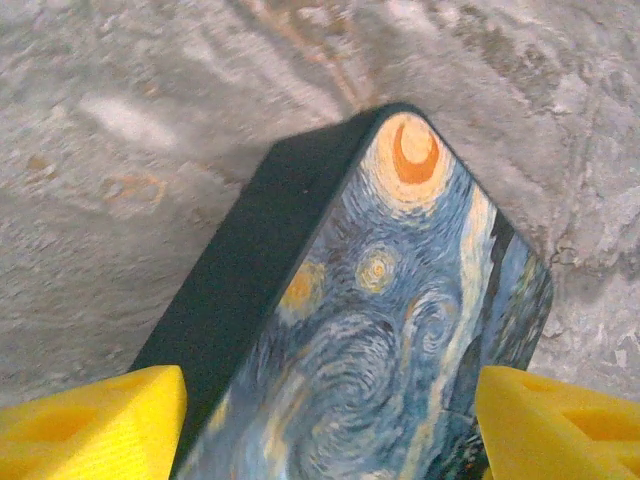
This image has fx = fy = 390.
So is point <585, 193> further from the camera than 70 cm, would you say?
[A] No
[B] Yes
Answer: A
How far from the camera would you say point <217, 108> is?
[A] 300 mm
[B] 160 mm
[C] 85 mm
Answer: B
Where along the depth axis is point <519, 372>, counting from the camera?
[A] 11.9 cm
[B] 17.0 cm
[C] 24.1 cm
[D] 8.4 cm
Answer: D
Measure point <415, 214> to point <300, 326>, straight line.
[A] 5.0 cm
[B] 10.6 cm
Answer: A
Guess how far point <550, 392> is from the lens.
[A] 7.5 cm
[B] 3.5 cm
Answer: A
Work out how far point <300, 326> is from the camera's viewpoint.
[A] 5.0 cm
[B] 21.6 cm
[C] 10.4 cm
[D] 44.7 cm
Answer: C
